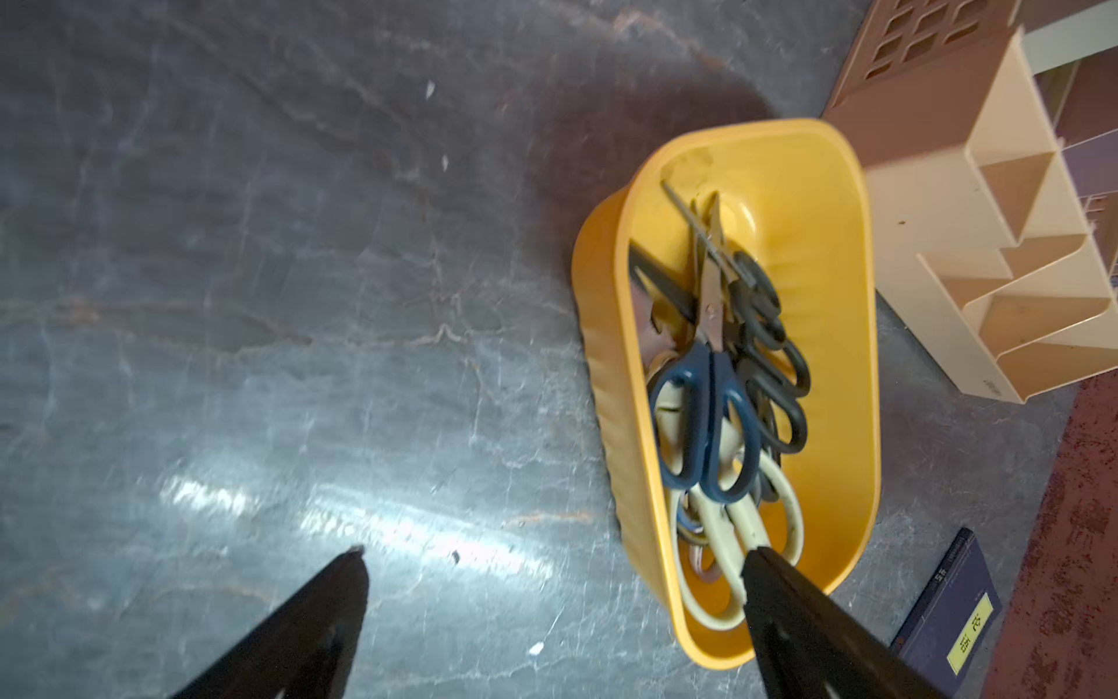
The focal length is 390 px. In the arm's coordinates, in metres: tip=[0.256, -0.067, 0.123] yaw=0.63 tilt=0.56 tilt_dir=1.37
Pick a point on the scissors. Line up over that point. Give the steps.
Scissors: pixel (700, 370)
Spot straight below the gripper: (460, 432)
Error right in the picture ~ 0.108 m
Error up in the picture ~ 0.029 m
Picture right, in the arm's axes = (cos(yaw), sin(yaw)) = (cos(0.63), sin(0.63)) = (0.808, 0.589)
Picture up, in the arm's axes = (-sin(yaw), cos(yaw)) = (-0.589, 0.808)
Move = error right * picture right + error up * picture up = 0.108 * (0.808, 0.589) + 0.029 * (-0.589, 0.808) = (0.070, 0.087) m
New position = tip + move = (0.256, -0.067) + (0.070, 0.087) = (0.326, 0.020) m
Length of the move = sqrt(0.070**2 + 0.087**2) = 0.112 m
Lined up before the move (within 0.02 m)? 0.112 >= 0.02, so no
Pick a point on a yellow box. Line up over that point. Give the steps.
Yellow box: pixel (782, 168)
Spot straight below the gripper: (460, 432)
Error right in the picture ~ 0.167 m
Error up in the picture ~ 0.128 m
Picture right, in the arm's axes = (cos(yaw), sin(yaw)) = (cos(0.63), sin(0.63)) = (0.808, 0.589)
Picture up, in the arm's axes = (-sin(yaw), cos(yaw)) = (-0.589, 0.808)
Move = error right * picture right + error up * picture up = 0.167 * (0.808, 0.589) + 0.128 * (-0.589, 0.808) = (0.060, 0.202) m
New position = tip + move = (0.256, -0.067) + (0.060, 0.202) = (0.316, 0.135) m
Length of the move = sqrt(0.060**2 + 0.202**2) = 0.211 m
Lined up before the move (within 0.02 m)? 0.211 >= 0.02, so no
